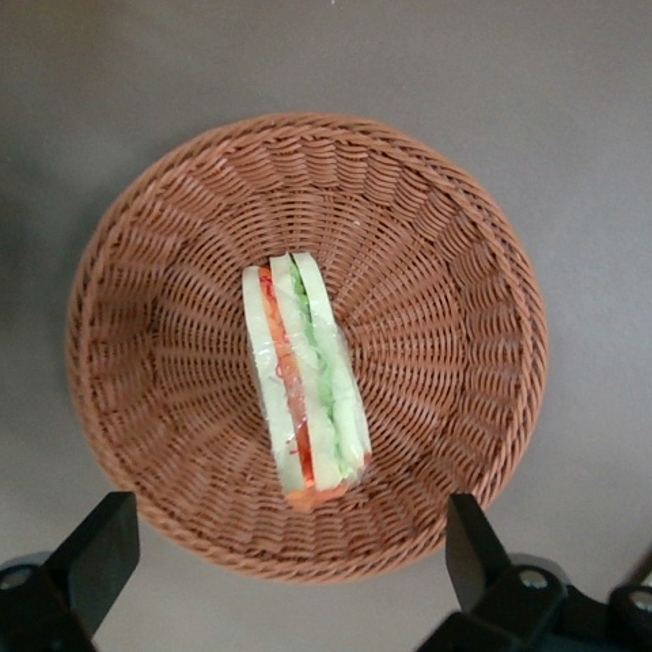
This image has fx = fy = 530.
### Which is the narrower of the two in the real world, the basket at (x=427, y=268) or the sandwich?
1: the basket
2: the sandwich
2

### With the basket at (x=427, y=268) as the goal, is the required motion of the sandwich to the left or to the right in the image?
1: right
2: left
1

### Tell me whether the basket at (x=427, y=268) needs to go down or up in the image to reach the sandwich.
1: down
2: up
1

